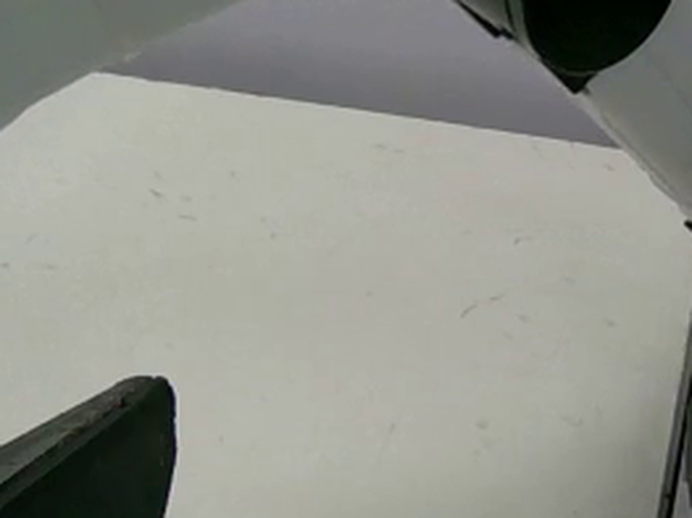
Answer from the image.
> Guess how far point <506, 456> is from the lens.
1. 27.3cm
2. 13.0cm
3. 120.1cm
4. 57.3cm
4.
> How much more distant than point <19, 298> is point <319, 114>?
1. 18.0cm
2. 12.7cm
1.
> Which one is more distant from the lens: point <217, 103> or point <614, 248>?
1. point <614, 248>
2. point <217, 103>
2.
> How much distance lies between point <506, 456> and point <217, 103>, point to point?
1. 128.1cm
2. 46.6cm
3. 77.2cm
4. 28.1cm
2.
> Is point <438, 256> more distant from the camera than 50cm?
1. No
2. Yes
2.
